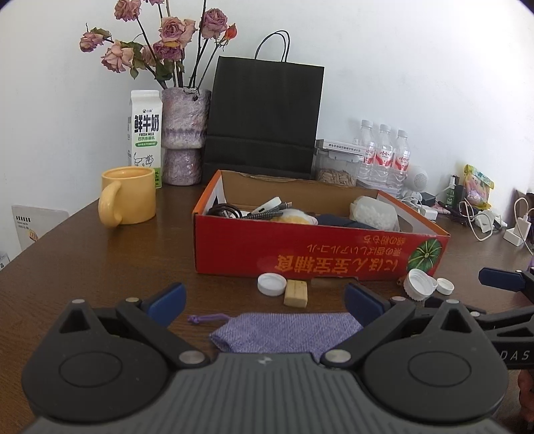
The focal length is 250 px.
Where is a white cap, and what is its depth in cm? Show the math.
Position in the image: (271, 283)
Edges: (257, 284), (286, 284)
Size in pixels = 286 − 257 = 29 px
Physical size ≈ 3.0 cm
Distance from the camera = focal length × physical size / size in pixels = 250 × 3.0 / 29 = 25.9 cm
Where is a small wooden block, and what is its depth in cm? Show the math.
Position in the image: (295, 297)
Edges: (285, 292), (307, 295)
Size in pixels = √((307 − 285)² + (295 − 292)²) = 22 px
Physical size ≈ 2.2 cm
Distance from the camera = focal length × physical size / size in pixels = 250 × 2.2 / 22 = 25.0 cm
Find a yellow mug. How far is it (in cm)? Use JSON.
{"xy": [126, 201], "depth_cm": 33.8}
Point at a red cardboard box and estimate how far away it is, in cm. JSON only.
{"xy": [229, 246], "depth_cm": 25.3}
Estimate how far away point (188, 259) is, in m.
0.293
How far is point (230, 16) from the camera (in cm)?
51.7
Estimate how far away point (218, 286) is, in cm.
25.1
